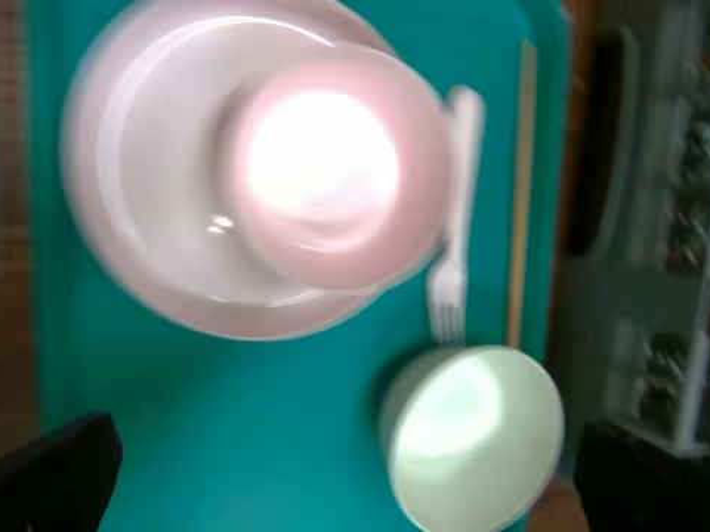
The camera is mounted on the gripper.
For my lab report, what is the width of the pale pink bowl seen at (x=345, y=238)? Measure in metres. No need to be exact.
Probably around 0.12 m.

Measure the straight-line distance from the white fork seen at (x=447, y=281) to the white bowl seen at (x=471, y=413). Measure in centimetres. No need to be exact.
Approximately 10 cm.

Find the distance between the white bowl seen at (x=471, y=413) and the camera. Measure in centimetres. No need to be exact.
It's 33 cm away.

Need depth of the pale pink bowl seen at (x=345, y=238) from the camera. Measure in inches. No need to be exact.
Estimated at 11 in.

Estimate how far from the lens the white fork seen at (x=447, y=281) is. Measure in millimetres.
About 309 mm from the camera.

